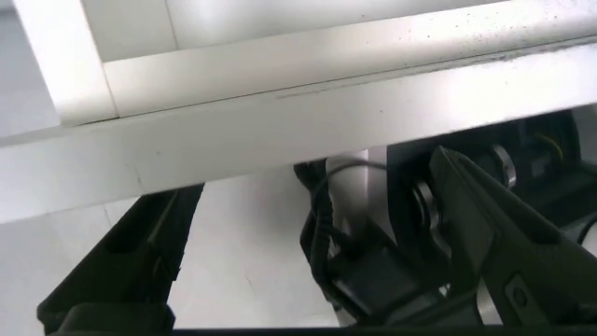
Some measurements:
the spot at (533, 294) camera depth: 0.074 metres
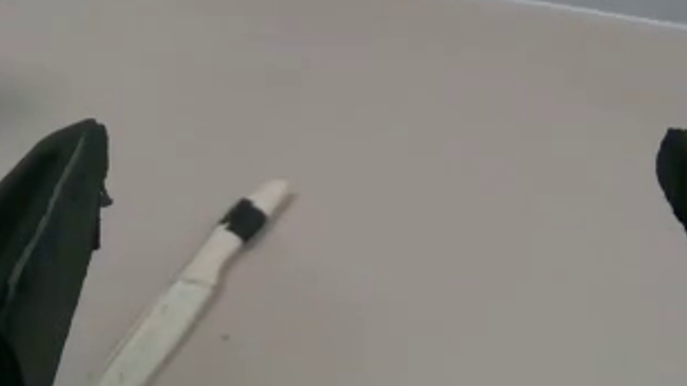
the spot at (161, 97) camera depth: 0.577 metres
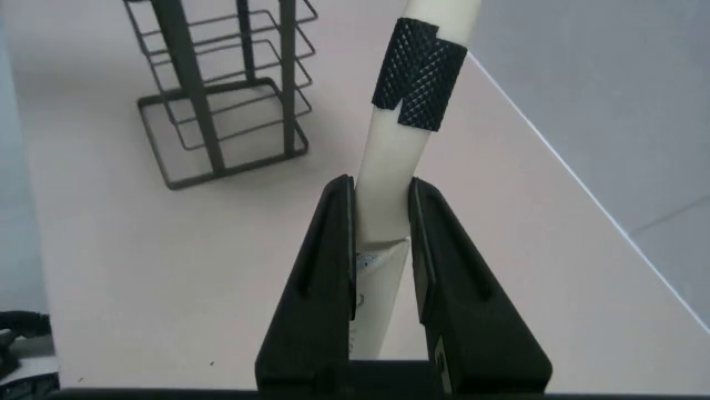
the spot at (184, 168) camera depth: 0.395 metres
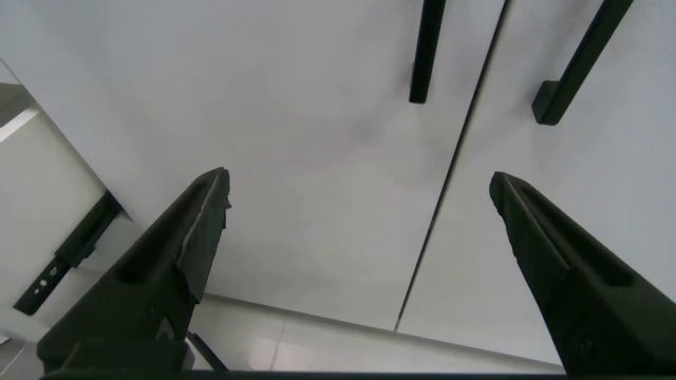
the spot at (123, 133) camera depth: 0.354 metres
